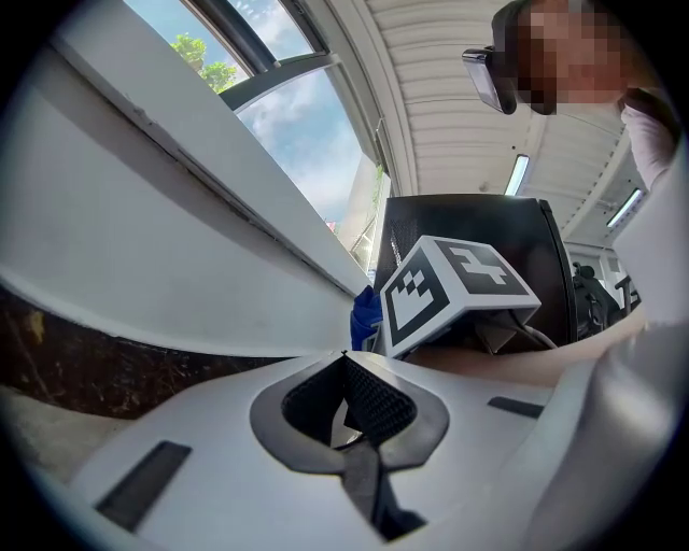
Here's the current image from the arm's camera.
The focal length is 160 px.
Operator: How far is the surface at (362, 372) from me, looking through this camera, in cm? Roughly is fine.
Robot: Somewhere near 9 centimetres.
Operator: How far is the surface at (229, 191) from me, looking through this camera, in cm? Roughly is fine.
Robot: Somewhere near 17 centimetres.
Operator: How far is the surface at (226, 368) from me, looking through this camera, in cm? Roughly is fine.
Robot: Somewhere near 18 centimetres.
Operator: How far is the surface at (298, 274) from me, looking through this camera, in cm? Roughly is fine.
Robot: Somewhere near 33 centimetres.
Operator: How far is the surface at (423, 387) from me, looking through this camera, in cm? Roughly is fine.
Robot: Somewhere near 6 centimetres.
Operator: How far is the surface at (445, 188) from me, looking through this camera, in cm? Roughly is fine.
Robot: Somewhere near 259 centimetres.
